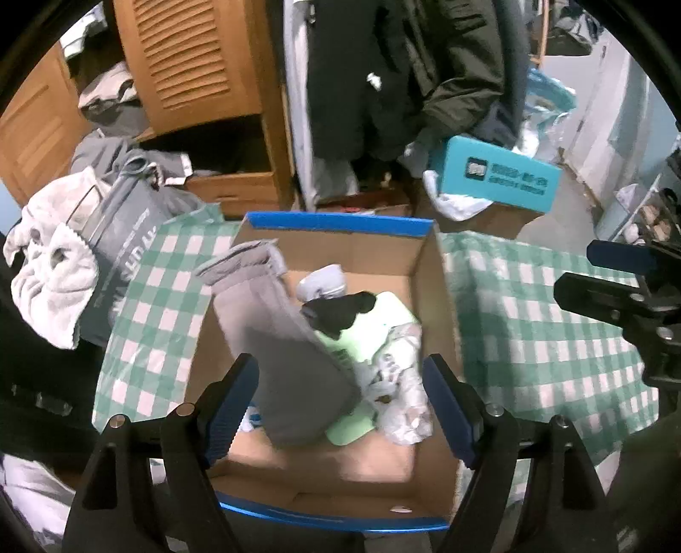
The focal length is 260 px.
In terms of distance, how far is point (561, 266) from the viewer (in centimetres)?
36.1

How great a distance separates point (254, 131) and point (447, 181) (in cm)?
90.0

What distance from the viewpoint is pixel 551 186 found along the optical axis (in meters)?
0.465

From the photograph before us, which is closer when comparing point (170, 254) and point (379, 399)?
point (379, 399)

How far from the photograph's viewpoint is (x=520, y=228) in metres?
0.629

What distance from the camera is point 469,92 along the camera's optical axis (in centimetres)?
37.0

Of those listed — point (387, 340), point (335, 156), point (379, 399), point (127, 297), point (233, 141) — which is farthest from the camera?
point (233, 141)

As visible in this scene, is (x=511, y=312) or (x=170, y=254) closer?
(x=511, y=312)

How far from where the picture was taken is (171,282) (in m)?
0.373

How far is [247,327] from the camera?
0.680 feet

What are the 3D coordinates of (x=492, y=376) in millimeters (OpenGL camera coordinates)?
(192, -112, -273)

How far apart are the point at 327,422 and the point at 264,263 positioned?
0.169 metres

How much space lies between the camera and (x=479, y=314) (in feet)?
1.031

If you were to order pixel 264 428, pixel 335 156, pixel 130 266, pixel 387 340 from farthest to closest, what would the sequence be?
1. pixel 335 156
2. pixel 130 266
3. pixel 387 340
4. pixel 264 428

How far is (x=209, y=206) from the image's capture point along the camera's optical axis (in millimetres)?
522

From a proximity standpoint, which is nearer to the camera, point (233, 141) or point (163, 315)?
point (163, 315)

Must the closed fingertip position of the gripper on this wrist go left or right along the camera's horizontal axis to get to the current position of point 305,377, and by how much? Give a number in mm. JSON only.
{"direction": "left", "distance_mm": 33}

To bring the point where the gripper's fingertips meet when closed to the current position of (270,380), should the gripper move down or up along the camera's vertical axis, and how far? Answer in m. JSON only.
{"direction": "down", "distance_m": 0.050}

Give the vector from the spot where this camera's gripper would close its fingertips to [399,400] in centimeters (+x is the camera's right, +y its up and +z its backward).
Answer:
(6.1, -7.7, -10.6)

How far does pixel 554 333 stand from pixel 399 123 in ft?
1.708

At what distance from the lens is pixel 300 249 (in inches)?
13.36

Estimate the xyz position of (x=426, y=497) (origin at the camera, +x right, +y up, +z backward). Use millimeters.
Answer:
(85, -204, -180)

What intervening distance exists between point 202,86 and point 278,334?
67.1cm

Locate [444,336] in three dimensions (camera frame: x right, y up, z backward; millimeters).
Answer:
(99, -46, -226)

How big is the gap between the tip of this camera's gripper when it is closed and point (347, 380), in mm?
148

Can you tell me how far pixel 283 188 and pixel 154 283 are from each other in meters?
0.567

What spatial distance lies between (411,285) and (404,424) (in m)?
0.197
